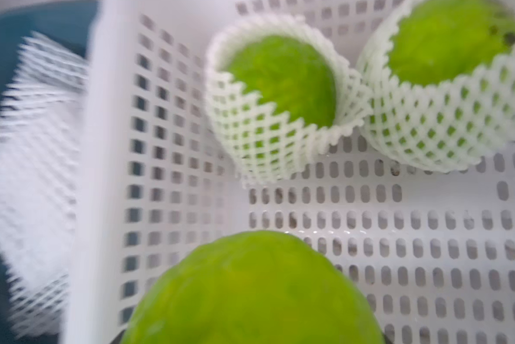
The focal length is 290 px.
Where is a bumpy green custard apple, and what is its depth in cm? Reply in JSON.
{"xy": [280, 66], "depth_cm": 14.3}
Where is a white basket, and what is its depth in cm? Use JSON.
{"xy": [509, 262], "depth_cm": 16.5}
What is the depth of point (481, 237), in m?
0.17
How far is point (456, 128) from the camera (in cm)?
12.2
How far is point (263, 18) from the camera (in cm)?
13.5
